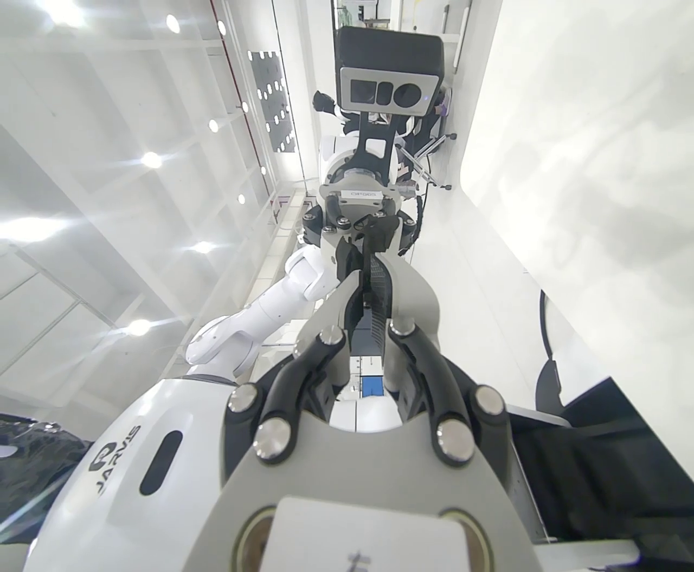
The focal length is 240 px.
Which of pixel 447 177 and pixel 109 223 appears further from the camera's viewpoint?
pixel 109 223

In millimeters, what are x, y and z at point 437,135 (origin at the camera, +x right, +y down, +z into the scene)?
(770, -1458, 2645)

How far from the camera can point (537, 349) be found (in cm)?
127.9

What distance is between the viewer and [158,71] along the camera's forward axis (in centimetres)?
431.3

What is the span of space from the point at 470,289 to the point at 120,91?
19.345 feet

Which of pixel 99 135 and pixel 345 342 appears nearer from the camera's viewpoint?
pixel 345 342

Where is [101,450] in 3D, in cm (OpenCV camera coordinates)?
(-36.7, 25.2, 33.0)

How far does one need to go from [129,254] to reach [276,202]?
13.023 feet

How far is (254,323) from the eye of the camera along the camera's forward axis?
53.0cm

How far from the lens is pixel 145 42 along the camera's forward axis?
13.360ft

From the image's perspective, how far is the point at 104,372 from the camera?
12.347ft

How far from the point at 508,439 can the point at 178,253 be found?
604.8 cm

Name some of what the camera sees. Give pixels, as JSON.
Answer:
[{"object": "ridged black zip tie", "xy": [372, 281]}]

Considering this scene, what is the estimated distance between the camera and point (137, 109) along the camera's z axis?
4.045 m

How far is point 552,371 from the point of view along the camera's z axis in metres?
0.721

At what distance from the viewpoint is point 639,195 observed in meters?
0.215

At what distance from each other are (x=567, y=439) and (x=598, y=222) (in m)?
0.561

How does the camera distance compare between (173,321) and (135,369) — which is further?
(173,321)
